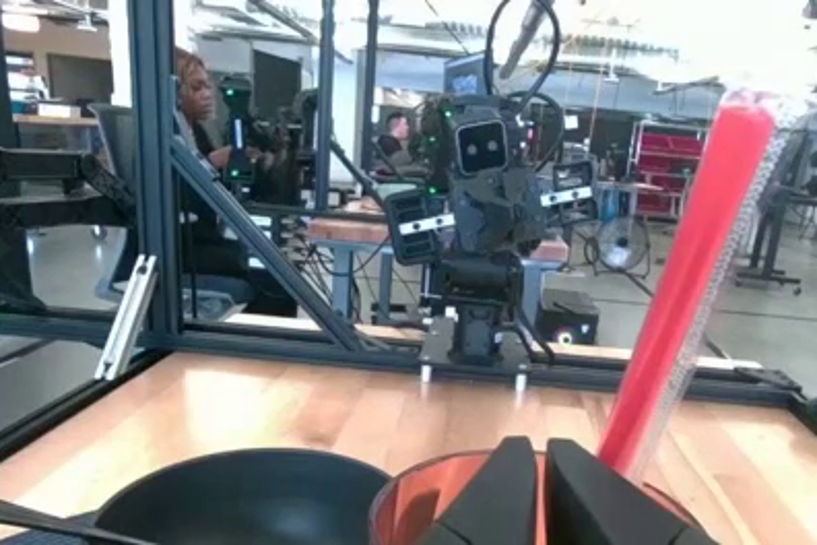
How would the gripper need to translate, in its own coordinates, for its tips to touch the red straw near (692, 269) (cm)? 1.6 cm right, 3.8 cm up, 1.6 cm back
